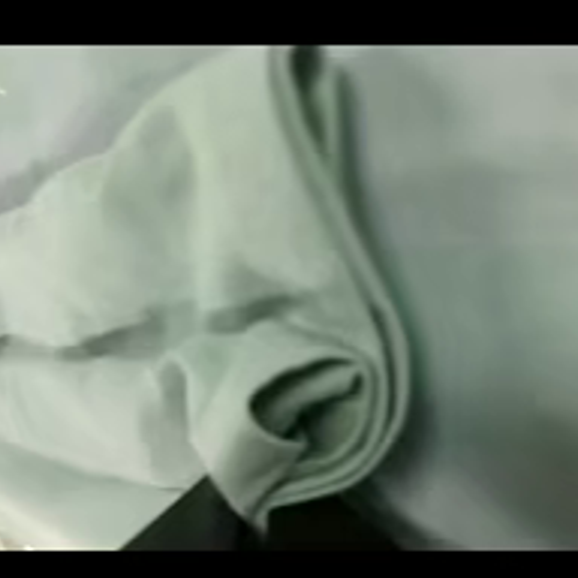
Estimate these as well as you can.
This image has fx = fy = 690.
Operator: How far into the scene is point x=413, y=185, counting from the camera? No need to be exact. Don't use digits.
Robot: Fifteen centimetres
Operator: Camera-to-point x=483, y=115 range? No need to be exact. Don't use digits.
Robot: Thirteen centimetres
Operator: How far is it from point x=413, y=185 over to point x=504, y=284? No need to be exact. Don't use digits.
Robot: Three centimetres
